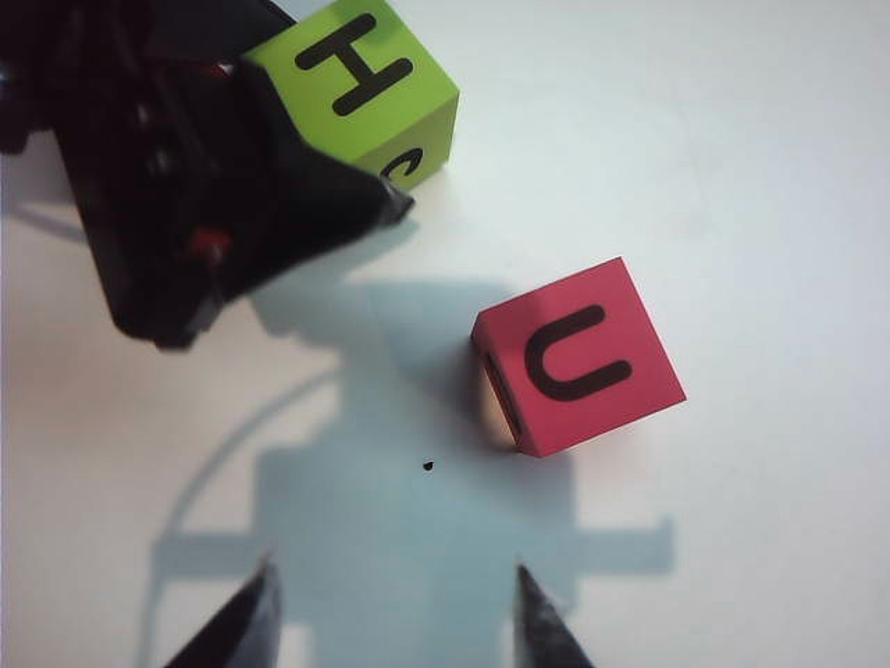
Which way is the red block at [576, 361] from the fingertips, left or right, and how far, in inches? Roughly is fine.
2 to the right
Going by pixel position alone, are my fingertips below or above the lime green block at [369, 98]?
Below
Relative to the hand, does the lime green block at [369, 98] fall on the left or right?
left
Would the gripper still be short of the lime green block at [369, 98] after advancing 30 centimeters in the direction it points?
No
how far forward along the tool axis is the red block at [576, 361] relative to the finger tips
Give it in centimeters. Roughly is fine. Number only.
10
